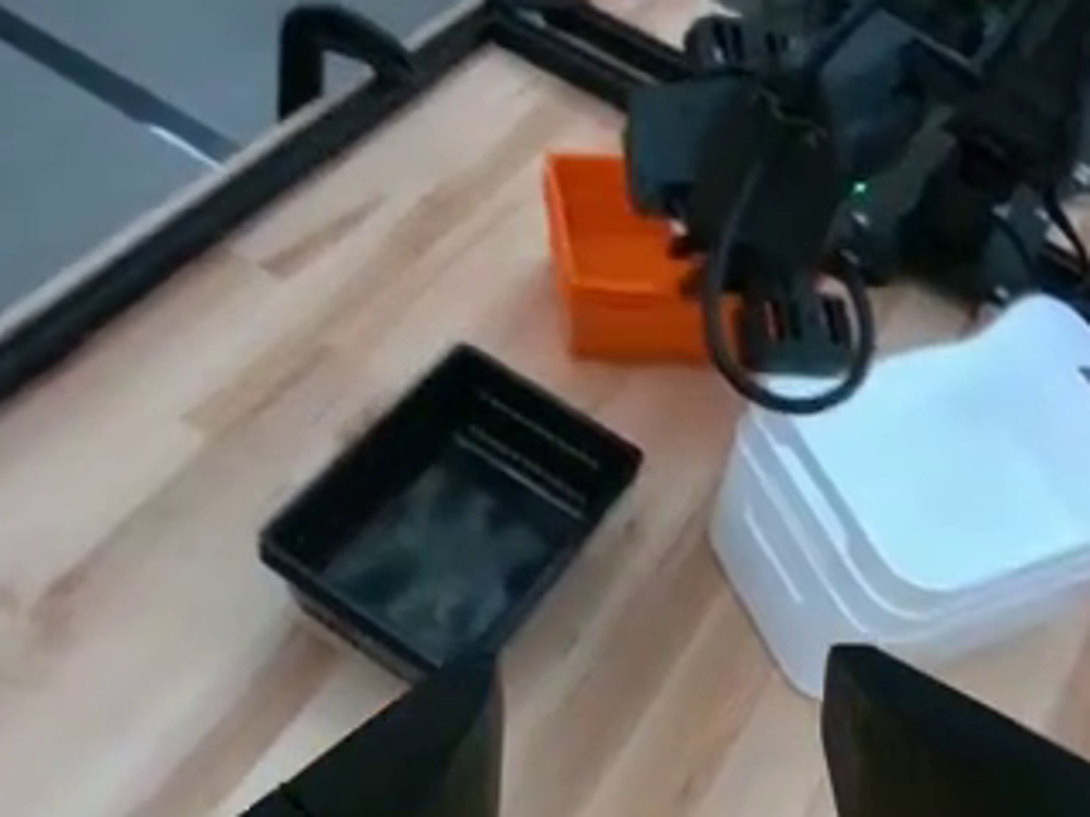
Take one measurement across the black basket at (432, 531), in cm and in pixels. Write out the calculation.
Real size: about 12.0 cm
Edge pixels: (359, 441), (547, 589)
Apparent size = sqrt((547 - 359)^2 + (589 - 441)^2) = 239 px
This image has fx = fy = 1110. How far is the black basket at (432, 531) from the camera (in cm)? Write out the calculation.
Distance = focal length * real size / apparent size = 1110 * 12.0 / 239 = 55.7 cm
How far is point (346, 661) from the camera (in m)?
0.52
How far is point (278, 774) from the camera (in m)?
0.49
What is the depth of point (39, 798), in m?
0.46
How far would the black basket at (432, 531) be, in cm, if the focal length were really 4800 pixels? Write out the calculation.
Distance = focal length * real size / apparent size = 4800 * 12.0 / 239 = 241.0 cm
